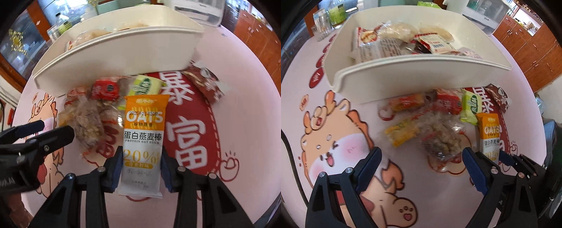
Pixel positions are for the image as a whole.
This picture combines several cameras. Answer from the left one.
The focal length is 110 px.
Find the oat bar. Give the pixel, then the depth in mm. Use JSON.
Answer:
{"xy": [143, 140], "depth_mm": 103}

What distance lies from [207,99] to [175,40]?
9.8 centimetres

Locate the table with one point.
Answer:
(246, 105)

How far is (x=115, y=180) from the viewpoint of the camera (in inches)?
2.93

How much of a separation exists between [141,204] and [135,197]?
0.043ft

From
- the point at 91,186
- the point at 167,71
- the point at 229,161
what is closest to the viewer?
the point at 91,186

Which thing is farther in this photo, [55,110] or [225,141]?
[55,110]

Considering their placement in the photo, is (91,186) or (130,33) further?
(130,33)

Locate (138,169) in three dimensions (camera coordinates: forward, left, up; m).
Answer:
(0.099, 0.003, -0.049)

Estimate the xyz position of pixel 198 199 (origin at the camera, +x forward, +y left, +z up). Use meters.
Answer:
(0.096, -0.075, -0.102)

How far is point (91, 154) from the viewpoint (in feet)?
0.441

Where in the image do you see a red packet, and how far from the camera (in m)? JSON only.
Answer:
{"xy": [105, 89], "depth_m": 0.132}

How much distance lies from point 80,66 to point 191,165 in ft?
0.666

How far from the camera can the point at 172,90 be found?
6.04 inches

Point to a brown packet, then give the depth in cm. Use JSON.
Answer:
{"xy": [205, 82], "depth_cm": 13.3}

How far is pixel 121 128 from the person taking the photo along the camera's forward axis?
14.2 cm

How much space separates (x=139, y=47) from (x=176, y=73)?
3.24 inches

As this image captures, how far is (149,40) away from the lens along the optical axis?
102 millimetres

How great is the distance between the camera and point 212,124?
128 mm

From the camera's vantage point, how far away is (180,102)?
0.477 feet

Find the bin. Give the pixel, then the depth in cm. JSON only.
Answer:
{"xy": [114, 52], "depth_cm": 11.6}

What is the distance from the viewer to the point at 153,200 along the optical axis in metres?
0.105

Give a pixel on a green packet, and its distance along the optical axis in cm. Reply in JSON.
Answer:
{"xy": [144, 85], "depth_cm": 14.2}
